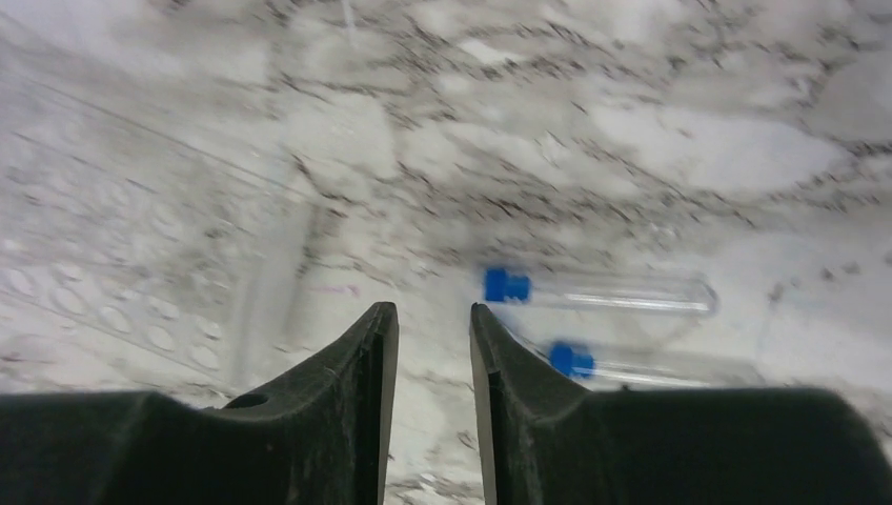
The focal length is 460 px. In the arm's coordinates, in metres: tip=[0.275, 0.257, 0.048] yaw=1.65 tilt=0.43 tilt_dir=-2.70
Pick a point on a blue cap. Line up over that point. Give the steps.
Blue cap: at (506, 286)
Spot straight below the gripper: (449, 264)
Gap right in the picture ≈ 0.023 m
Gap up in the picture ≈ -0.003 m
Picture right, in the arm's axes = (cos(yaw), sin(yaw)) = (cos(1.65), sin(1.65)) = (-0.079, 0.997)
Picture up, in the arm's axes = (-sin(yaw), cos(yaw)) = (-0.997, -0.079)
Move = gap right · picture right + gap up · picture up = 0.023 · (-0.079, 0.997) + (-0.003) · (-0.997, -0.079) = (0.001, 0.023) m
New position = tip + move = (0.275, 0.257) + (0.001, 0.023) = (0.276, 0.280) m
Length of the move = √(0.001² + 0.023²) = 0.023 m
Lined up already (within 0.02 m)? 0.023 ≥ 0.02, so no
